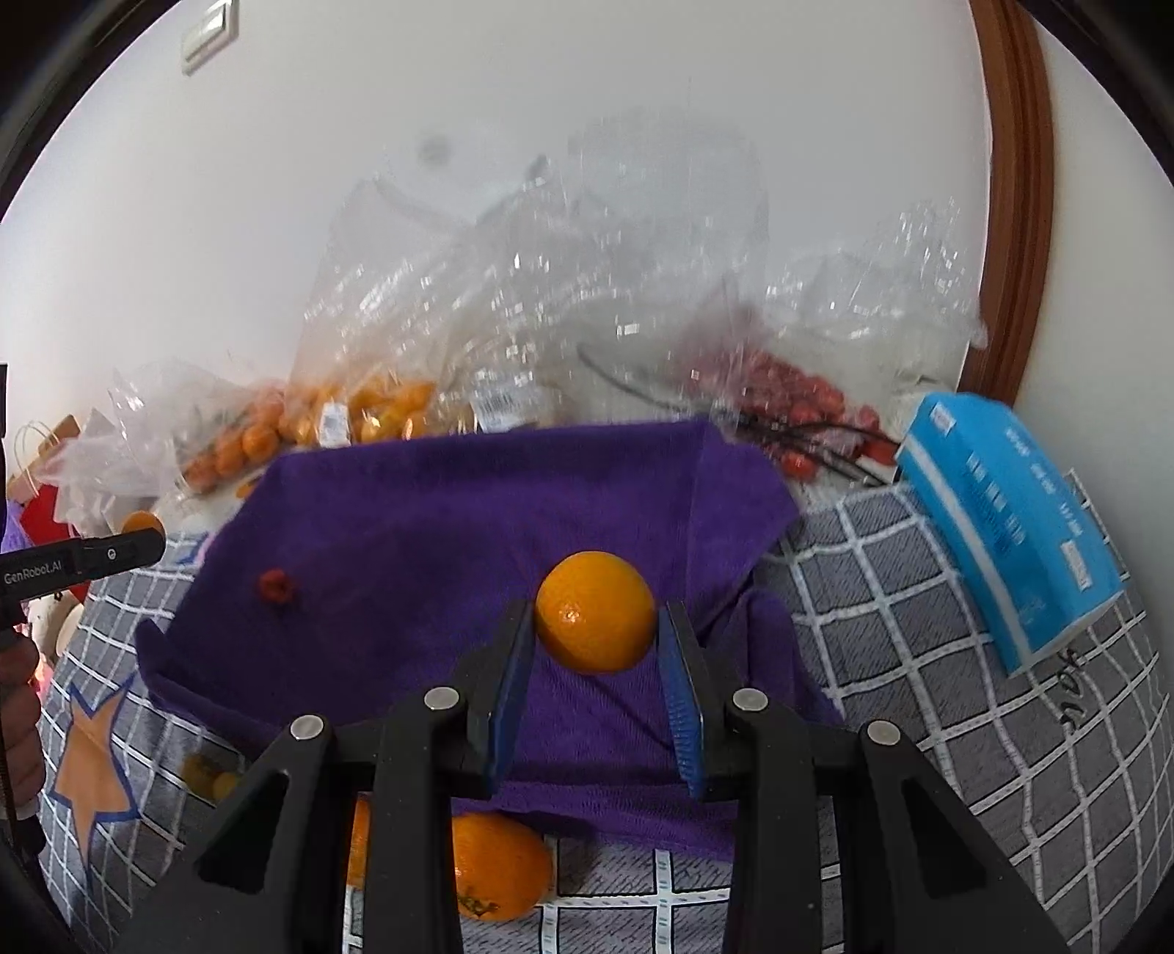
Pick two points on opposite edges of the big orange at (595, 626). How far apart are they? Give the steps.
Real size ≈ 3.2 cm
Opposite edges: (595, 551), (595, 673)
Size in the image = 673 - 551 = 122 px
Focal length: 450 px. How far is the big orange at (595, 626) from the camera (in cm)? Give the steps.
Distance from the camera = focal length × real size / size in the image = 450 × 3.2 / 122 = 11.8 cm
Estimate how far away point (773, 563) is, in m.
0.221
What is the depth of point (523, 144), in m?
0.278
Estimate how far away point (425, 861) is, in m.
0.041
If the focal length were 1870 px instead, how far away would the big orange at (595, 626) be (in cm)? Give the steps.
Distance from the camera = focal length × real size / size in the image = 1870 × 3.2 / 122 = 49.0 cm
